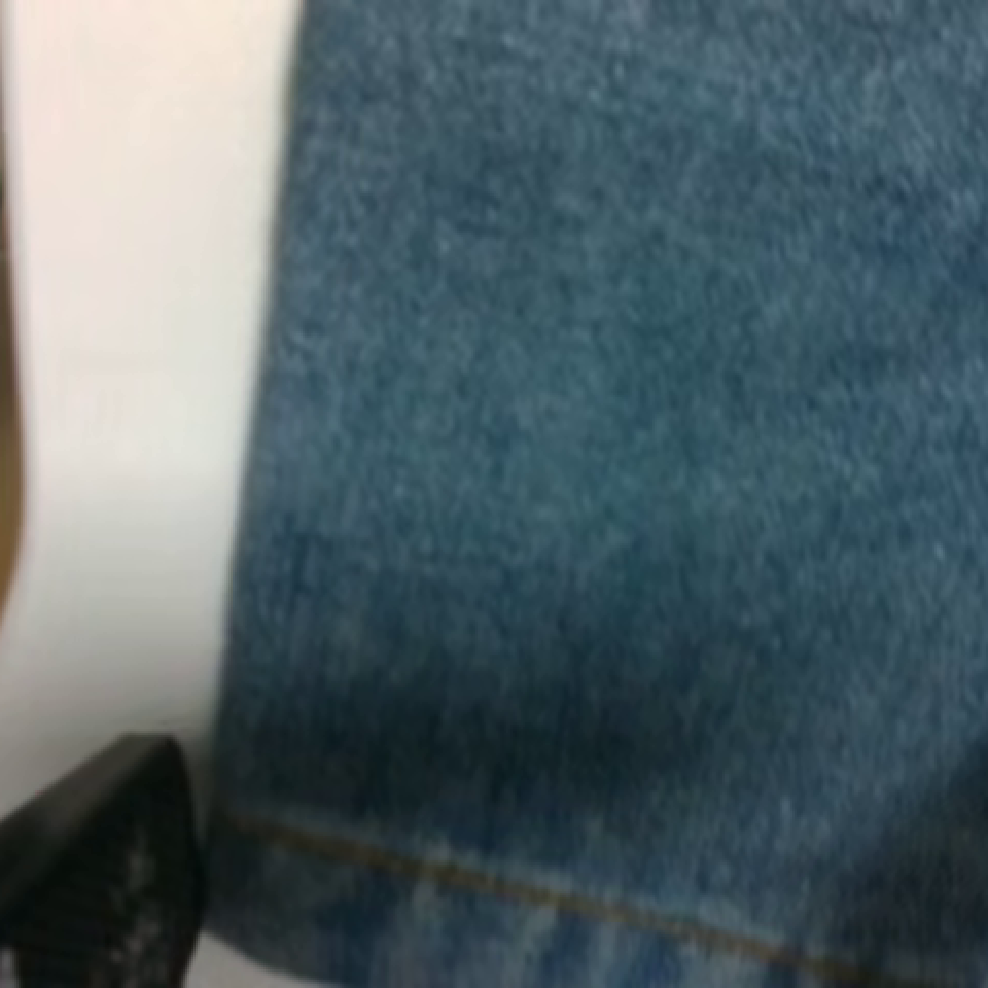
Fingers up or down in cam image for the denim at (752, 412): Up.
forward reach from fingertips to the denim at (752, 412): 15mm.
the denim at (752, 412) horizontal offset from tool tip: Right by 8mm.
